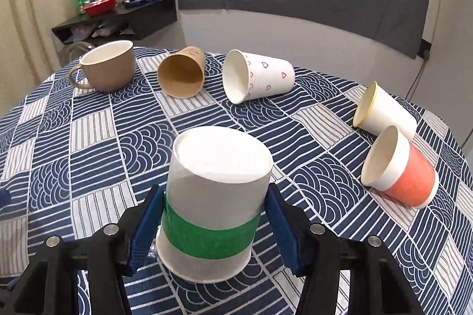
> From this photo, how wide is the heart-printed cup seen at [258, 76]? Spell it out.
Six centimetres
> From where this photo was taken, how far away is the yellow-rimmed cup seen at [384, 112]? Spell it out.
Twenty centimetres
> Where along the depth axis is the heart-printed cup seen at [258, 76], counting from the camera? Spell it out.
Twenty-five centimetres
